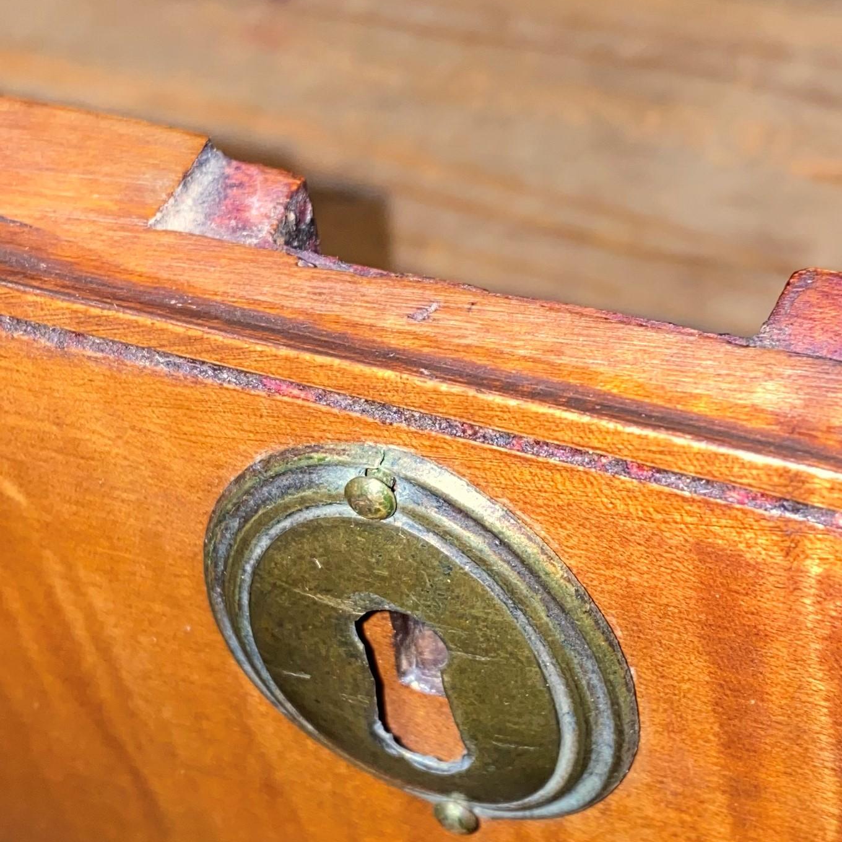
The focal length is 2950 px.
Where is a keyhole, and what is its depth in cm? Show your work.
Pixel: (412, 684)
Opposite edges: (383, 609), (440, 761)
Span in pixels = √((440 − 383)² + (761 − 609)²) = 162 px
Physical span ≈ 1.5 cm
Distance = focal length × physical span / span in pixels = 2950 × 1.5 / 162 = 27.3 cm
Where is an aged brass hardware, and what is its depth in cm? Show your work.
Pixel: (462, 609)
Opposite edges: (230, 486), (621, 776)
Span in pixels = √((621 − 230)² + (776 − 486)²) = 487 px
Physical span ≈ 4.4 cm
Distance = focal length × physical span / span in pixels = 2950 × 4.4 / 487 = 26.7 cm
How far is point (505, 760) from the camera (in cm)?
27.4
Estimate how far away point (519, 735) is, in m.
0.270
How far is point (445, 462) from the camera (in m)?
0.252
